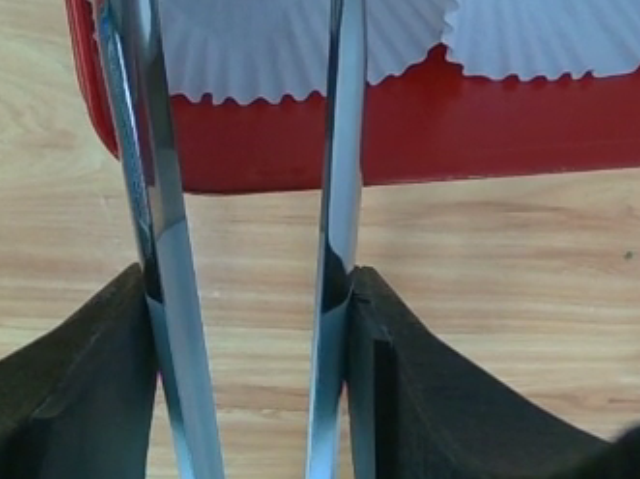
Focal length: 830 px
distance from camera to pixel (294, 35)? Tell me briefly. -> Pixel (294, 35) lies at roughly 16.7 centimetres from the camera.
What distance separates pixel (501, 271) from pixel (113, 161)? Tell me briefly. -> The distance separating pixel (501, 271) and pixel (113, 161) is roughly 12.6 centimetres.
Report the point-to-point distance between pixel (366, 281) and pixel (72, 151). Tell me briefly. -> Pixel (366, 281) and pixel (72, 151) sit about 10.1 centimetres from each other.
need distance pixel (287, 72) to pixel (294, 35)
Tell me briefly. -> A straight line from pixel (287, 72) to pixel (294, 35) would be 1.0 centimetres long.
